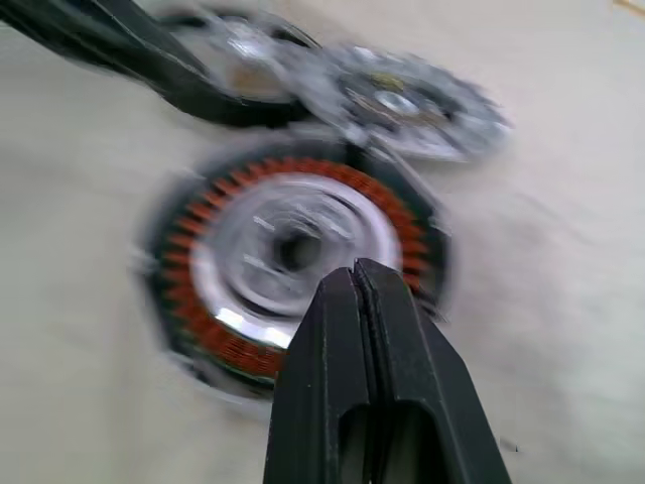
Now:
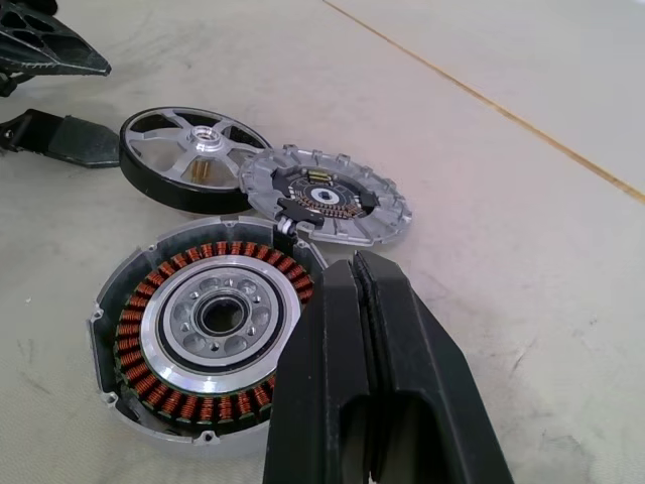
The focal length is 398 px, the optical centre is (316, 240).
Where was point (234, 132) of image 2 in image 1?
[280, 31]
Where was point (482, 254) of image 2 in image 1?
[591, 171]
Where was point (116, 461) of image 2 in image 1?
[188, 424]
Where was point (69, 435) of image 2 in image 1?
[131, 394]
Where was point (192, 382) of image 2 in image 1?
[269, 333]
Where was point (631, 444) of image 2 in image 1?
out of view
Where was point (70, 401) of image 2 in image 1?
[126, 356]
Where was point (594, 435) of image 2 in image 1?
out of view
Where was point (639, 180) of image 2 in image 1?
out of view
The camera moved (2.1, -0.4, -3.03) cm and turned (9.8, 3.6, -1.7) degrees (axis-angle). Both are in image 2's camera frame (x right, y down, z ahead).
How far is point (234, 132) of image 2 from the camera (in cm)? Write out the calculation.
In image 1: (280, 31)
Lens distortion: small
Without the rotation = (280, 31) rotated by (-9.8, -3.6, 1.7) degrees = (263, 109)
Shift in x = 263 - 234 = 29 px
Pixels from centre = 263 - 316 = -53 px
Depth = (focal length × move right - pixels from centre × move ahead) / shift = (398 × 2.1 - (-53) × (-3.03)) / 29 = (835.8 - 160.59) / 29 = 675.21 / 29 = 23.3 cm
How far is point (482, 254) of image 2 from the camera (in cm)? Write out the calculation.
In image 1: (591, 171)
Lens distortion: small
Without the rotation = (591, 171) rotated by (-9.8, -3.6, 1.7) degrees = (553, 248)
Shift in x = 553 - 482 = 71 px
Pixels from centre = 553 - 316 = 237 px
Depth = (focal length × move right - pixels from centre × move ahead) / shift = (398 × 2.1 - 237 × (-3.03)) / 71 = (835.8 - (-718.11)) / 71 = 1553.91 / 71 = 21.9 cm
